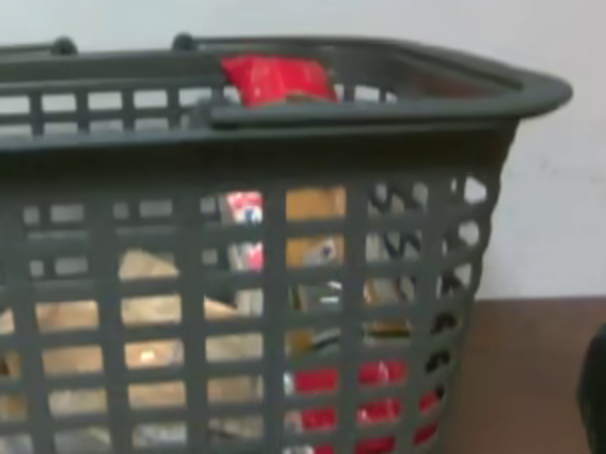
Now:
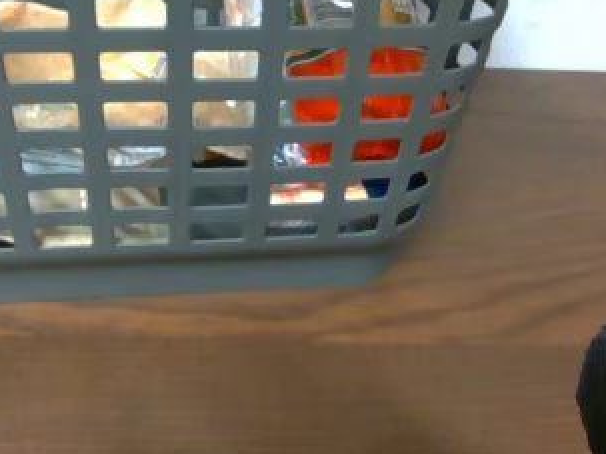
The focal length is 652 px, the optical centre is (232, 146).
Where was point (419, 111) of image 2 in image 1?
[408, 410]
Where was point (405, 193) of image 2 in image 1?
out of view
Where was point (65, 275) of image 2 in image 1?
out of view
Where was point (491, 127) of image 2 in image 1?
[493, 368]
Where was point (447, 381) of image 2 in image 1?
out of view
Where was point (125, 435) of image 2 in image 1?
out of view
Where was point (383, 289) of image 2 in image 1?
out of view
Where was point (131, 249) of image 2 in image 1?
out of view
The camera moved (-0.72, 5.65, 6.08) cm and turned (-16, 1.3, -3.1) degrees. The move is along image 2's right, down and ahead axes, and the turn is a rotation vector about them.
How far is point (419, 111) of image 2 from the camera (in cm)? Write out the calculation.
Match in image 1: (408, 410)
Lens distortion: small
Corrected for the turn = (408, 410) rotated by (16, -1.3, 3.1) degrees = (372, 222)
Disparity in y = 222 - 111 = 111 px
Pixels from centre = 222 - 146 = 76 px
Depth = (focal length * move down - pixels from centre * move ahead) / disparity = (652 * 5.65 - 76 * 6.08) / 111 = (3683.8 - 462.08) / 111 = 3221.72 / 111 = 29.0 cm
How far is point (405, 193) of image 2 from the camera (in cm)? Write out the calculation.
Match in image 1: out of view, so can't triangulate
Depth by eye ≈ 31.3 cm
